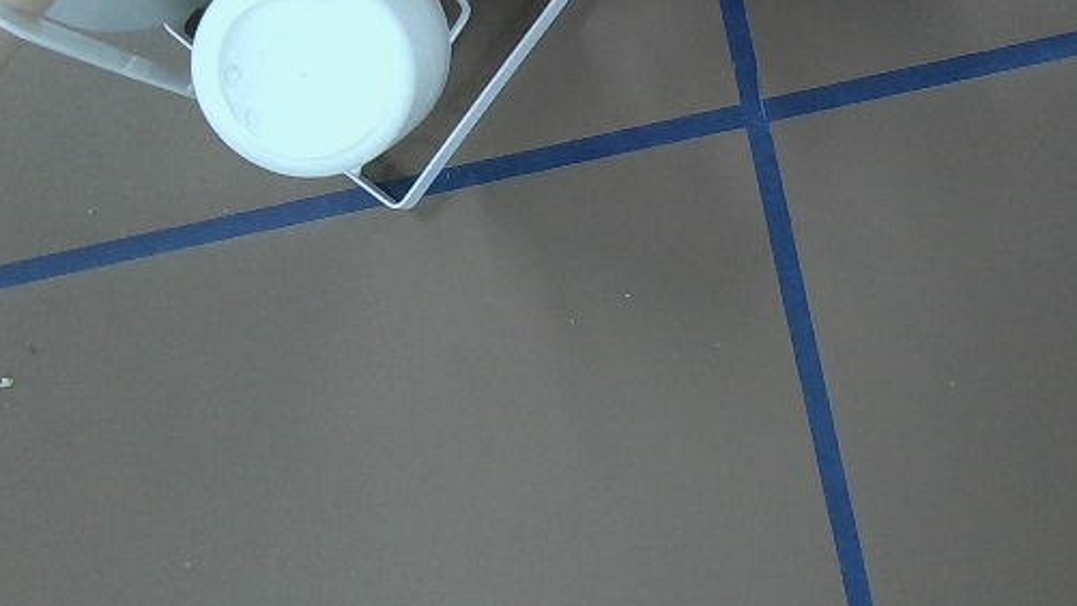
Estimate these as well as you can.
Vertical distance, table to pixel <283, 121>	16 cm
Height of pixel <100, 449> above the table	0 cm
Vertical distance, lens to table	41 cm
